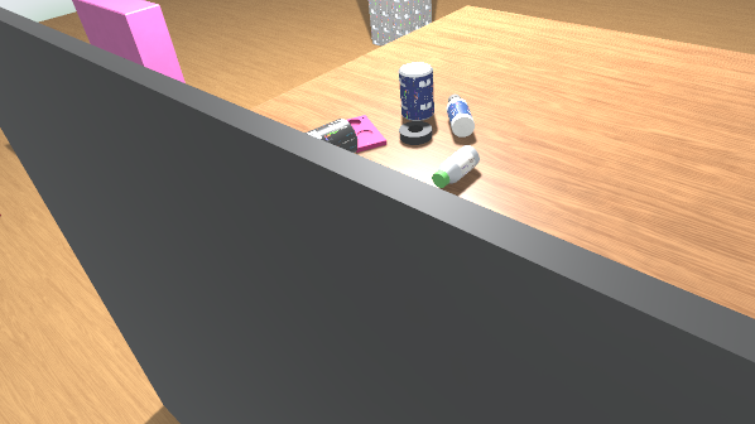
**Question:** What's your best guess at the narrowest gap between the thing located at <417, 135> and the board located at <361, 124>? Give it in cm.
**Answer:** 3.2

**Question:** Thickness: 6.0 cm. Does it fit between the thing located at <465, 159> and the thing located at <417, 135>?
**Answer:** yes

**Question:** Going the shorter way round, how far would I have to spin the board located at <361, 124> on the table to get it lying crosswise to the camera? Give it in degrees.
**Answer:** 69

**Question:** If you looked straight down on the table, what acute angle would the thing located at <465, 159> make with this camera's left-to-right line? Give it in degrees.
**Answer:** 49

